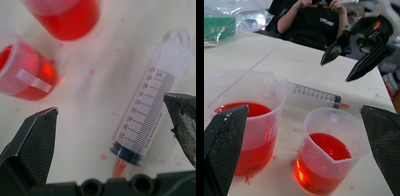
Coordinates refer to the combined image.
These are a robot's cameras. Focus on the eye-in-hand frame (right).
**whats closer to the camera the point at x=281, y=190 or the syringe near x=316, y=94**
point at x=281, y=190

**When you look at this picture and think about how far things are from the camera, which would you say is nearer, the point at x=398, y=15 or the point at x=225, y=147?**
point at x=225, y=147

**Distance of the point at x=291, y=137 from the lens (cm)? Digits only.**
26.7

